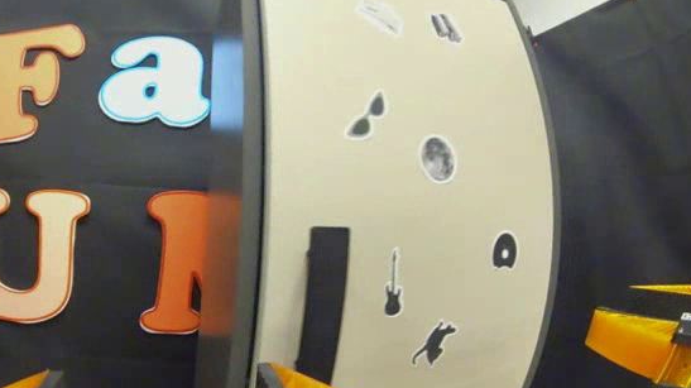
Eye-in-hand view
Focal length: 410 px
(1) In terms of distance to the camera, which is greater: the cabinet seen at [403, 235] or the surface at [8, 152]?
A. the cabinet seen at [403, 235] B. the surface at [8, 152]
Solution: B
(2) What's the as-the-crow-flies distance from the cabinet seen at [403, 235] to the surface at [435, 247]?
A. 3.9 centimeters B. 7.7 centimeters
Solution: A
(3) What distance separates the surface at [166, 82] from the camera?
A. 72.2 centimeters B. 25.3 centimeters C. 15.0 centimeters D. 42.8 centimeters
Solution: A
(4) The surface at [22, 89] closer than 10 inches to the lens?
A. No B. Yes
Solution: A
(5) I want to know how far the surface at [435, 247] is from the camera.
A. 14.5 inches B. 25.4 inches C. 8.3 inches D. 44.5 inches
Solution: A
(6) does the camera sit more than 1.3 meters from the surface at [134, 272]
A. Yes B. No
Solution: B
